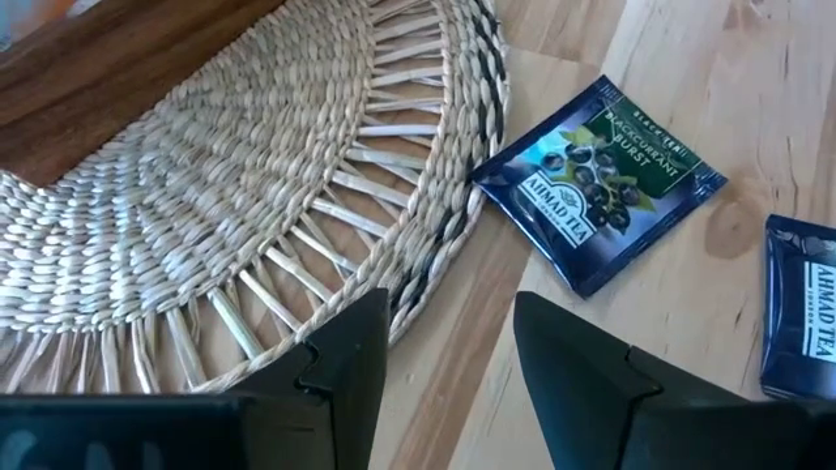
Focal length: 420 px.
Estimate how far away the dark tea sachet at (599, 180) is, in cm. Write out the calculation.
Actual span ≈ 6.5 cm
Endpoints: (548, 118), (651, 242)
Span in the image = √((651 − 548)² + (242 − 118)²) = 161 px
Distance from the camera = focal length × actual span / span in the image = 420 × 6.5 / 161 = 17.0 cm
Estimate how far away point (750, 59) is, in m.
0.183
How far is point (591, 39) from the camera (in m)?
0.197
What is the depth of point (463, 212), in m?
0.169
